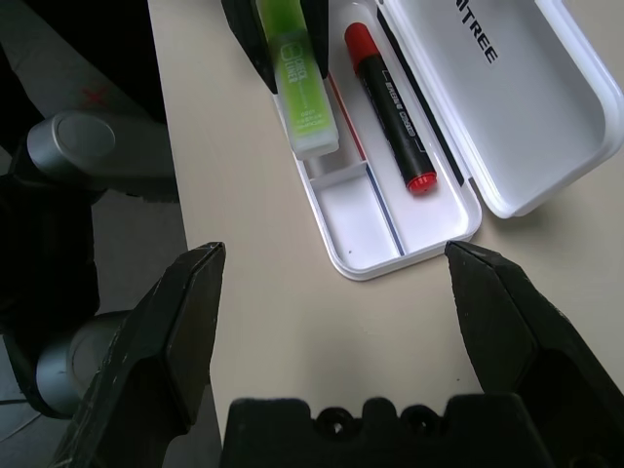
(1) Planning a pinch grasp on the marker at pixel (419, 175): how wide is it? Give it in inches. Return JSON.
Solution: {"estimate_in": 0.7}
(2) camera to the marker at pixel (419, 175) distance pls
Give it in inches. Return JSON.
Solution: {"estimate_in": 8.6}
